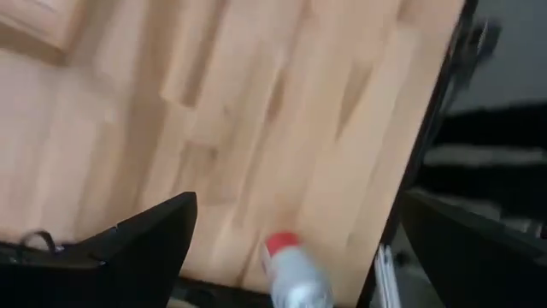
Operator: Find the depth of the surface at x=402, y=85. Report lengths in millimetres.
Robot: roughly 398 mm
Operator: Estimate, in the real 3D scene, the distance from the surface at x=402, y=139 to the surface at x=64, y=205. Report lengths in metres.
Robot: roughly 0.459 m
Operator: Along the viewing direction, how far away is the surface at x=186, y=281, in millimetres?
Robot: roughly 367 mm
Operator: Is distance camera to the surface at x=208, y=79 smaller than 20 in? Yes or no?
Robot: yes
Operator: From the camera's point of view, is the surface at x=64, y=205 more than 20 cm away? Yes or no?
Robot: yes
